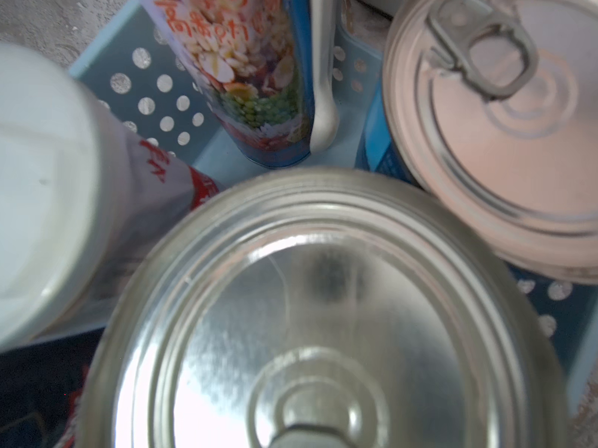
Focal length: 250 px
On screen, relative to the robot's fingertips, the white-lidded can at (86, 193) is higher.
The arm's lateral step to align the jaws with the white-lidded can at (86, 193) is 0.049 meters to the left.
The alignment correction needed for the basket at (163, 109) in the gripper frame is 0.090 meters to the left and 0.077 meters up.
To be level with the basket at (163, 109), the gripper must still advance 0.084 meters.
